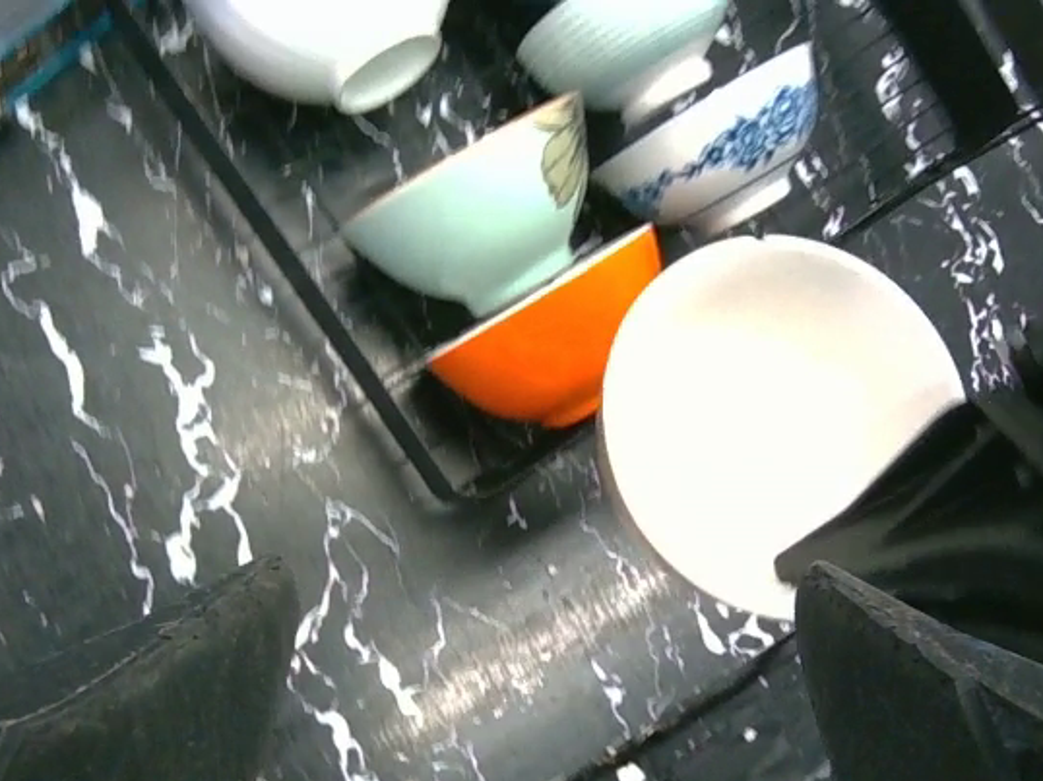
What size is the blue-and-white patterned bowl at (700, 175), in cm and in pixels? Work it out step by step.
Actual span ≈ 9.5 cm
Opposite edges: (637, 215), (816, 103)
Span in pixels = √((816 − 637)² + (215 − 103)²) = 211 px
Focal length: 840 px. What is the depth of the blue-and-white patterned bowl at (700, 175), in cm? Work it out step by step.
Distance from the camera = focal length × actual span / span in pixels = 840 × 9.5 / 211 = 37.8 cm
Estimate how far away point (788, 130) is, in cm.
37.6
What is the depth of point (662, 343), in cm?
25.6
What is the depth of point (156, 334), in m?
0.389
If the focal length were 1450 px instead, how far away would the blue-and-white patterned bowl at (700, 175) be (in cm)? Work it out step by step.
Distance from the camera = focal length × actual span / span in pixels = 1450 × 9.5 / 211 = 65.3 cm
